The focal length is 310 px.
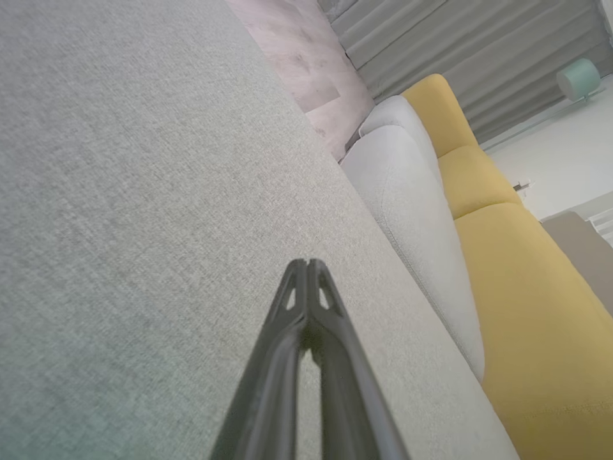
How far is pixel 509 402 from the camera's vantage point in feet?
2.40

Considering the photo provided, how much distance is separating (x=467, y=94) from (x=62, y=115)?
3825 millimetres

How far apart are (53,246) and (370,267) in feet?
0.84

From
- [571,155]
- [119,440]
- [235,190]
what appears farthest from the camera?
[571,155]

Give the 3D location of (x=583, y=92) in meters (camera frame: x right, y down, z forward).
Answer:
(2.475, -1.235, 2.725)

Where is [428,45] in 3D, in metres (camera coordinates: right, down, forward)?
(1.214, -1.841, 3.139)

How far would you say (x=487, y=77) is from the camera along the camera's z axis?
312.8cm

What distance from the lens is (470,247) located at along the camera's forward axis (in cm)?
135.7

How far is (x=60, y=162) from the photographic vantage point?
12.3 cm

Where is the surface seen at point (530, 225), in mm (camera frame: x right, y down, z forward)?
(954, -18, 1309)

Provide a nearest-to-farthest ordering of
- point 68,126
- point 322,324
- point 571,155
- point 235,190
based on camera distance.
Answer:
point 322,324 < point 68,126 < point 235,190 < point 571,155

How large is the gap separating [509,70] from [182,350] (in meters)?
3.92

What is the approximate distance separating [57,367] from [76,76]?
132mm

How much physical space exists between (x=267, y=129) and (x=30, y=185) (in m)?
0.19

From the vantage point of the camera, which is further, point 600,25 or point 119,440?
point 600,25

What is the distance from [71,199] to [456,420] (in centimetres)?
38.6

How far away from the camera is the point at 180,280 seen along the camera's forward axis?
14.2cm

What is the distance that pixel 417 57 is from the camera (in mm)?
3212

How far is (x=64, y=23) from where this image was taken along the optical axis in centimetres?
15.5

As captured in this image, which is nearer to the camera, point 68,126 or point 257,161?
point 68,126

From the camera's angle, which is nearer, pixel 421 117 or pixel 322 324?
pixel 322 324

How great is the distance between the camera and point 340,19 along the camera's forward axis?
3.23 meters

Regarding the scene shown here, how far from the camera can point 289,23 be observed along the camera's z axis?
197.9cm
